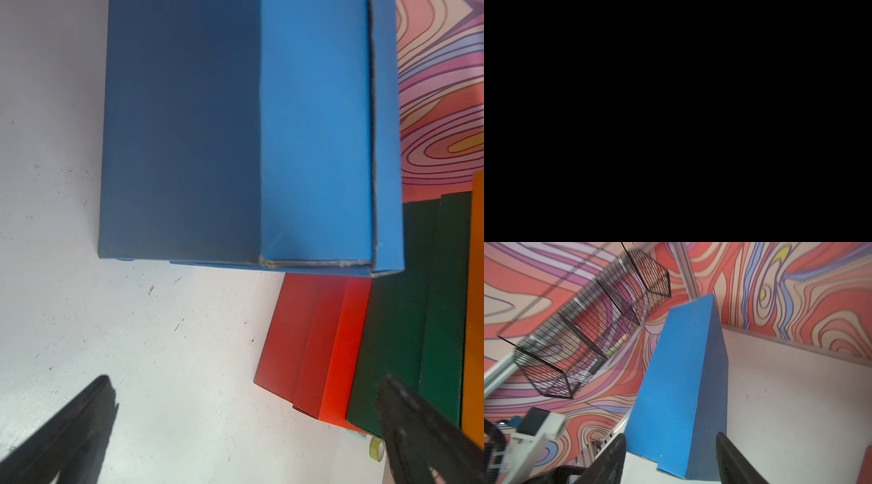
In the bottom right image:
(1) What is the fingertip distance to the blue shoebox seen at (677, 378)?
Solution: 10.4 cm
